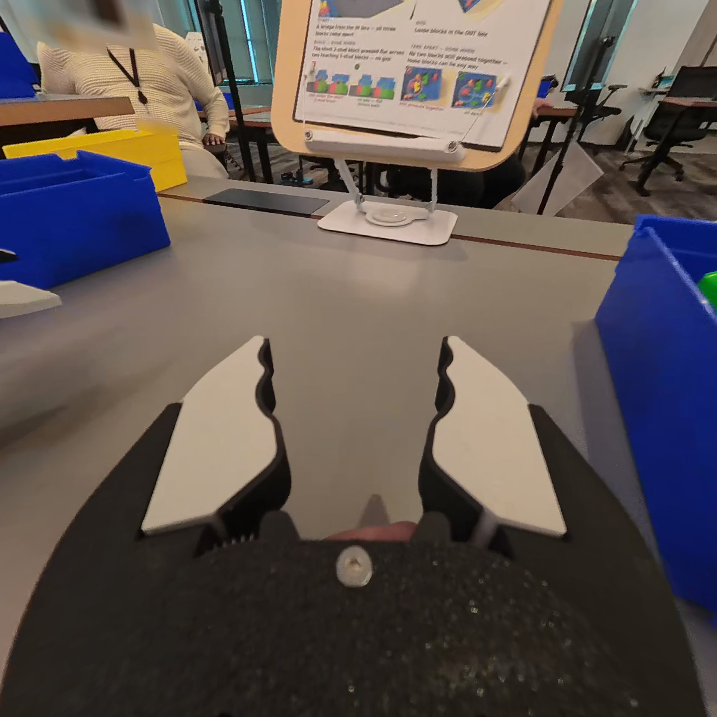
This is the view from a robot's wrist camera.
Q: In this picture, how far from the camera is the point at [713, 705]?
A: 12.6 centimeters
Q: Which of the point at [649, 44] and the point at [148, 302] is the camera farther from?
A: the point at [649, 44]
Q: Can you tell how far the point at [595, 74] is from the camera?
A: 132.6 centimeters
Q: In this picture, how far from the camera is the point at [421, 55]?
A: 36.3 centimeters
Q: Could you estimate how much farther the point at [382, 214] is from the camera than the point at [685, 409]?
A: 37.7 centimeters
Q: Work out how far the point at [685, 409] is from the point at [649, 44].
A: 690.0 centimeters
